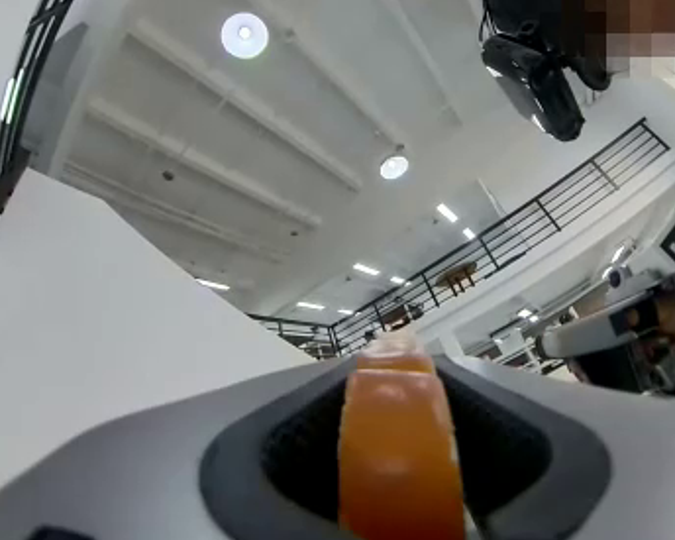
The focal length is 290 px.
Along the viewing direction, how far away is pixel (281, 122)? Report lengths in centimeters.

The depth is 503.1 centimeters.

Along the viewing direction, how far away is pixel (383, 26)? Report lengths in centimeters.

The depth is 378.1 centimeters.

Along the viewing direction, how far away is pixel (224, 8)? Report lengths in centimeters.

The depth is 323.1 centimeters.

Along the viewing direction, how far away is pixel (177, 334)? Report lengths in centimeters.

The depth is 259.8 centimeters.

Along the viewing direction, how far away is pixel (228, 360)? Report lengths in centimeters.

The depth is 288.0 centimeters.

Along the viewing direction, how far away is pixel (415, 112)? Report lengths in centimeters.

The depth is 534.7 centimeters.

